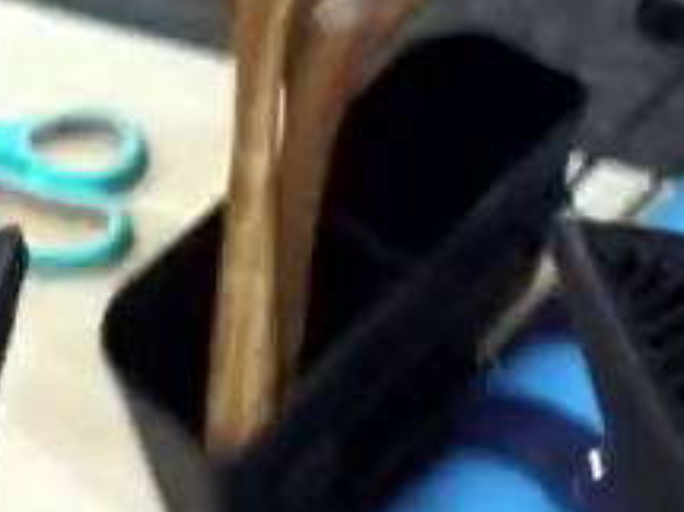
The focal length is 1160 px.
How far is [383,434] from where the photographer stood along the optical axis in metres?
0.34

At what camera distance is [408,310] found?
11.54 inches

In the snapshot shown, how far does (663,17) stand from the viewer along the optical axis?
1817 mm

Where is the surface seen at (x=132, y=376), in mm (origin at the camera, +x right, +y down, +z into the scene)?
(-54, 31, 300)

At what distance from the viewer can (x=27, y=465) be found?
39.3 centimetres

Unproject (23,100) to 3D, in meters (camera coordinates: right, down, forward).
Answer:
(-0.133, -0.065, 0.474)

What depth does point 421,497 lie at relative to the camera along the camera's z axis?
1.046ft

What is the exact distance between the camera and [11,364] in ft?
1.35

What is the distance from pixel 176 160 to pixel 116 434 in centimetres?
11.8

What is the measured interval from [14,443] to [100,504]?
1.46 inches

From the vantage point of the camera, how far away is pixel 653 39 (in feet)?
6.17

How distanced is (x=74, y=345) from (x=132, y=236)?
0.05 metres

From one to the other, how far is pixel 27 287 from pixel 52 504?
0.272 feet

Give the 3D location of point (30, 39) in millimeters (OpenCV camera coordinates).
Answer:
(-136, -94, 493)

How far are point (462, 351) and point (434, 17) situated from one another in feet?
5.17

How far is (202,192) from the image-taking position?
1.497 feet

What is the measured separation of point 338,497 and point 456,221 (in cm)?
12.5

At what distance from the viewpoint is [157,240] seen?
0.44 m
